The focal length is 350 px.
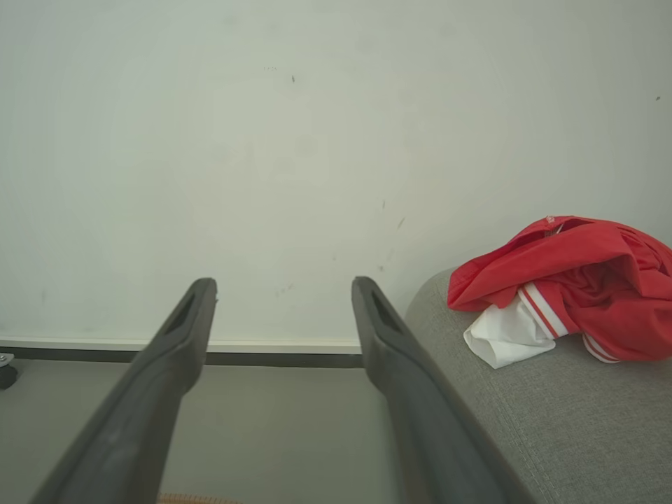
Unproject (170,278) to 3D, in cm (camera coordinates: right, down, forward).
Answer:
(-34.4, 5.5, 67.0)

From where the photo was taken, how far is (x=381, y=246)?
64.5cm

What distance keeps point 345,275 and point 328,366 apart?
0.237 m

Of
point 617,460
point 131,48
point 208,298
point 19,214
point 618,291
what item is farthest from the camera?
point 19,214

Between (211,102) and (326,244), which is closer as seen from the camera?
(211,102)

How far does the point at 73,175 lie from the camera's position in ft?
1.918

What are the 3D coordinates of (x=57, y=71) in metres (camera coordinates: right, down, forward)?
(-0.459, -0.303, 0.521)

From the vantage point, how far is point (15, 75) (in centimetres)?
51.9

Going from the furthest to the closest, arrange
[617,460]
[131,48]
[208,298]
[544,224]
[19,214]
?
[19,214]
[131,48]
[544,224]
[617,460]
[208,298]

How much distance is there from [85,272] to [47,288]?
11.2cm

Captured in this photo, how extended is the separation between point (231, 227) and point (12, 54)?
45.8 cm

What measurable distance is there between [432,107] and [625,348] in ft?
1.350

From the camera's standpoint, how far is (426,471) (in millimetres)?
62

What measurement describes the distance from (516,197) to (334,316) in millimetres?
389

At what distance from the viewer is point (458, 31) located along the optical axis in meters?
0.518

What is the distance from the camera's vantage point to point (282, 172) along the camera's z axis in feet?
1.941

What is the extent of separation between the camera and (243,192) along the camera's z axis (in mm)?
604

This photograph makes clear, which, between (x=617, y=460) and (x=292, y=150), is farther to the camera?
(x=292, y=150)

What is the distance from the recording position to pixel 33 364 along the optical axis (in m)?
0.727

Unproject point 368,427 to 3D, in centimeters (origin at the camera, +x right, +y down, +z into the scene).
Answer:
(6.2, 33.4, 63.1)

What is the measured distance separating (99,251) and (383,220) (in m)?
0.571

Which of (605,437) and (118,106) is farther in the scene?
(118,106)

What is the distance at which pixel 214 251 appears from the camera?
0.647 m
